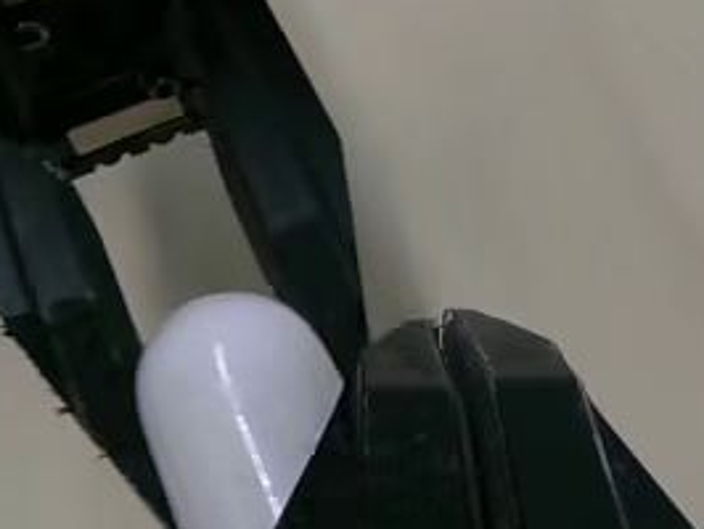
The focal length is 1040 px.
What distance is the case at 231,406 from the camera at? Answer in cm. The depth is 10.1 cm.
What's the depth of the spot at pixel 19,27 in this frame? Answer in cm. About 13.6 cm from the camera.
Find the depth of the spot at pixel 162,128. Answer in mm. The depth is 153 mm.
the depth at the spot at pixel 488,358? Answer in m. Roughly 0.078 m.
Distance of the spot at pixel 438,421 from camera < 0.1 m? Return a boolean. True
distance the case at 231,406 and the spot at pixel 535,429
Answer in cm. I get 3.8 cm.
